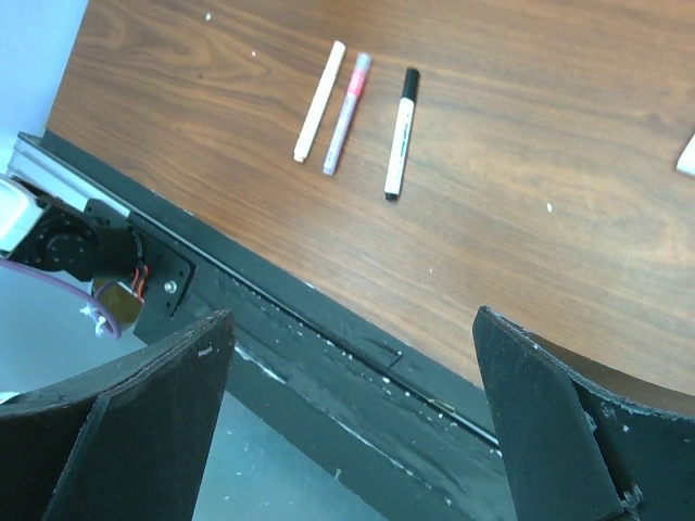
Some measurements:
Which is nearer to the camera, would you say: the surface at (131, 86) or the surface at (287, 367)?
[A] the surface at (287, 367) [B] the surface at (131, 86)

[A] the surface at (287, 367)

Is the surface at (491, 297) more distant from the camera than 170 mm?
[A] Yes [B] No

[A] Yes

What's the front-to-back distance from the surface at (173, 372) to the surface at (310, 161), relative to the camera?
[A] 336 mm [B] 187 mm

[A] 336 mm

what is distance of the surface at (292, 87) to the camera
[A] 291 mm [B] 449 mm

[B] 449 mm

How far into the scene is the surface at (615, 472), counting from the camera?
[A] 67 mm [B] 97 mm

[A] 67 mm

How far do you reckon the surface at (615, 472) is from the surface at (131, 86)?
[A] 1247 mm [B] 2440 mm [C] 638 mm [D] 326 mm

[C] 638 mm

